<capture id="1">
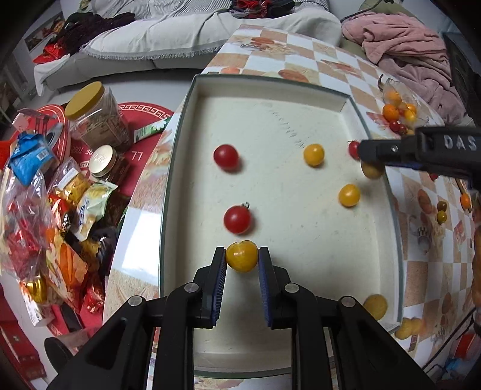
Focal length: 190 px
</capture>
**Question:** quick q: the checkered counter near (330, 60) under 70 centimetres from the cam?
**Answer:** Yes.

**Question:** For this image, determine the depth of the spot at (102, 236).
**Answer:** Roughly 25.3 centimetres from the viewpoint.

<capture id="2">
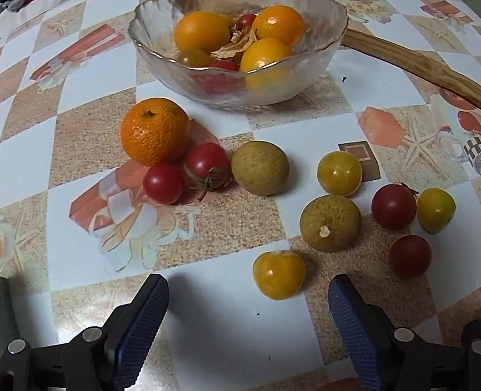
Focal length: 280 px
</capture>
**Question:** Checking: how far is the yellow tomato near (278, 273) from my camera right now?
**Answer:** It's roughly 10.6 centimetres from the lens.

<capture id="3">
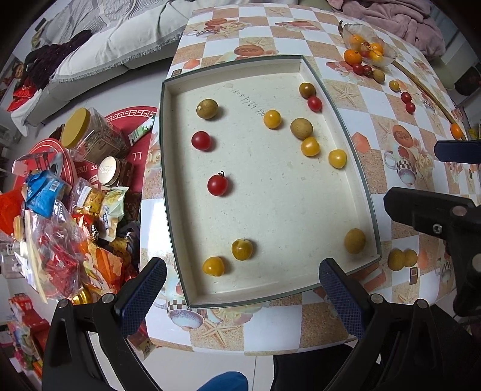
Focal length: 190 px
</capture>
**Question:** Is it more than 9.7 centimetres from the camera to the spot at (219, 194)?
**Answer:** Yes.

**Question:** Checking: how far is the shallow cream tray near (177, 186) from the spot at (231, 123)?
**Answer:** 10.3 centimetres

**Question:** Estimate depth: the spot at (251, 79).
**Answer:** The spot at (251, 79) sits about 22.7 centimetres away.

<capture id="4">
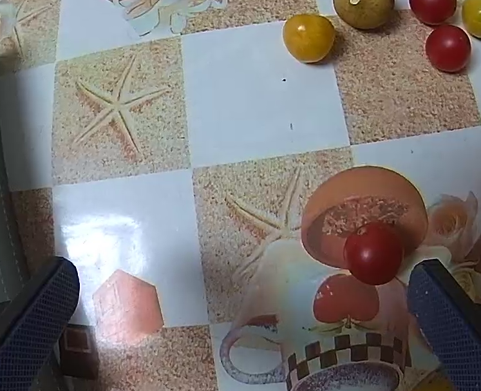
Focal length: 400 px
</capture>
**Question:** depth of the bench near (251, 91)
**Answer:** Looks like 16.5 centimetres.

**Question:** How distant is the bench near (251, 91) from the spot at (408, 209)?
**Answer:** Close to 8.3 centimetres.

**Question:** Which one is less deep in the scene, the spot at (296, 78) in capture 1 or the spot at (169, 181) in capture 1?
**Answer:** The spot at (169, 181) in capture 1 is in front.

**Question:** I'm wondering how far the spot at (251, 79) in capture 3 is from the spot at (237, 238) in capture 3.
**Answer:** My estimate is 22.4 centimetres.

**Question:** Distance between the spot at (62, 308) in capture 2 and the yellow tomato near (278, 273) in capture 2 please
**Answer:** Straight line: 11.5 centimetres.

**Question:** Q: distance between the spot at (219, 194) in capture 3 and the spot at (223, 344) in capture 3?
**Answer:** I'd say 17.9 centimetres.

